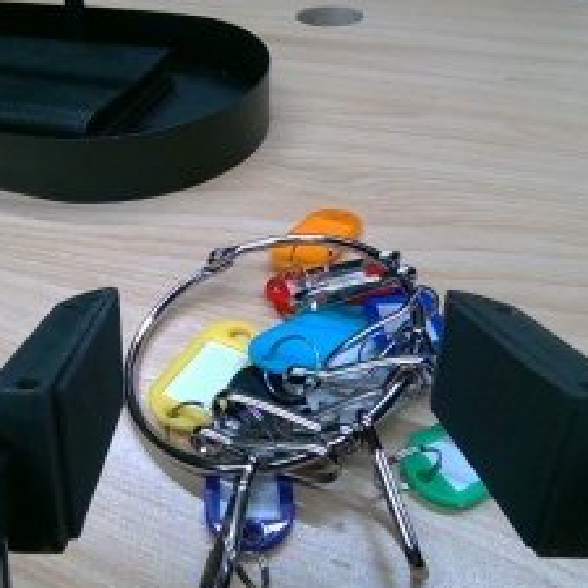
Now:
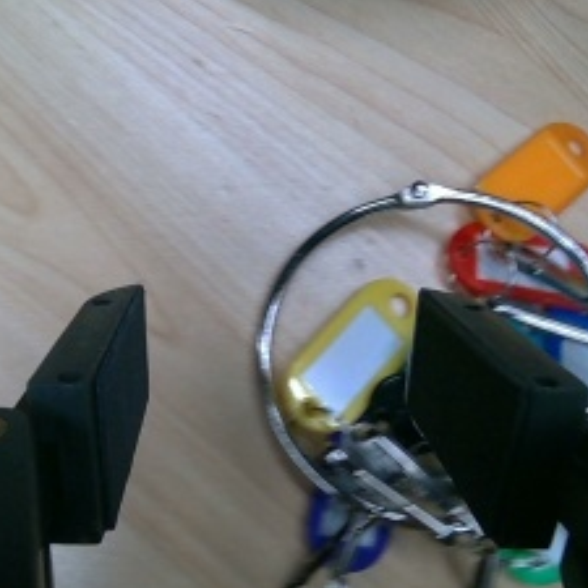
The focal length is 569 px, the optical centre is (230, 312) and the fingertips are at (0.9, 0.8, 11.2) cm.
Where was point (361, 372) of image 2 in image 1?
[218, 379]
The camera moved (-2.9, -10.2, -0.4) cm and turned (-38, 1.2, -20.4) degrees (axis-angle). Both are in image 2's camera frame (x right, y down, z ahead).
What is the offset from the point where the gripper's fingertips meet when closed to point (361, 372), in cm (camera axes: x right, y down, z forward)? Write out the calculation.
In image 1: (218, 379)
Lens distortion: small
Corrected for the turn = (218, 379) rotated by (38, -1.2, 20.4) degrees = (253, -37)
Disparity in y = -37 - 372 = -409 px
Pixels from centre = -37 - 312 = -349 px
Depth = (focal length * move down - pixels from centre * move ahead) / disparity = (569 * (-10.2) - (-349) * (-0.4)) / (-409) = (-5803.8 - 139.6) / (-409) = -5943.4 / (-409) = 14.5 cm
Right of the camera = (x - centre x) * depth / focal length = (361 - 230) * 14.5 / 569 = 3.3 cm
Down from the camera = (y - centre y) * depth / focal length = (372 - 312) * 14.5 / 569 = 1.5 cm
Offset = (right, down, depth) - fingertips = (3.3, 1.5, 14.5) - (0.9, 0.8, 11.2) = (2.4, 0.7, 3.3) cm
Is that point where the fingertips would close? no
